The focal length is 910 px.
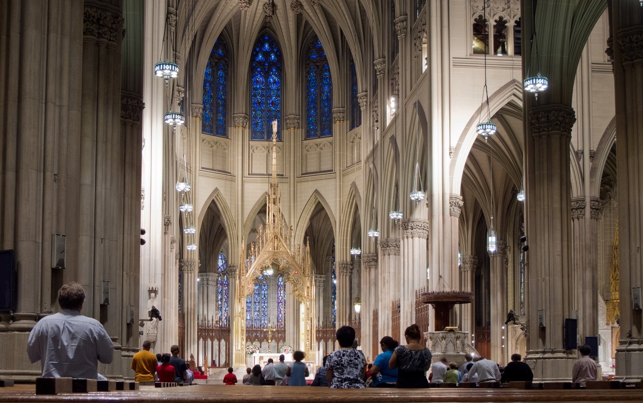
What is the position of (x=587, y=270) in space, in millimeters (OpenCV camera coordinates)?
(7926, 2059, 27047)

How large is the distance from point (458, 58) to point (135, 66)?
13874 mm

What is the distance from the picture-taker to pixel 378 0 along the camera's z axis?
3953 cm

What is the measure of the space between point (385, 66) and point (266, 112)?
38.5 feet

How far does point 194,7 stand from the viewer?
4209 cm

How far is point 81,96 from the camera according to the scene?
42.9ft

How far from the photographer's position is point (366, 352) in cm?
4059

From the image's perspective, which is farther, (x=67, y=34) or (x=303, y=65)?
(x=303, y=65)

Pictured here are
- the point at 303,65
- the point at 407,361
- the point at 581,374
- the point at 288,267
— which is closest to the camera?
the point at 407,361

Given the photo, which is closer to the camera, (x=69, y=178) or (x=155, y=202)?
(x=69, y=178)

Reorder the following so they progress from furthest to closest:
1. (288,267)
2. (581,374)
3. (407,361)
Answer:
(288,267) > (581,374) > (407,361)

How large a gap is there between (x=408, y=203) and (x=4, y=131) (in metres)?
25.4

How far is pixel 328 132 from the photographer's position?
1880 inches

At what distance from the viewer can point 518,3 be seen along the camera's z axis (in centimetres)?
2997

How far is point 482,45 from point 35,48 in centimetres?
2333

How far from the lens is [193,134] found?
150 ft

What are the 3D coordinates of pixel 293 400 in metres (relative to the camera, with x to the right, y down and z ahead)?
(-0.13, 0.95, 4.34)

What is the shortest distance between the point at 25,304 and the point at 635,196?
396 inches

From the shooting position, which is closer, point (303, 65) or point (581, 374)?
point (581, 374)

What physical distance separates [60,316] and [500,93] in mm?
23991

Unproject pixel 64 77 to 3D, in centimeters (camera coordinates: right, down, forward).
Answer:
(-310, -150, 1096)

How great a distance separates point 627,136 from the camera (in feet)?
50.3

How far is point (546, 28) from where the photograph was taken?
21.0 m
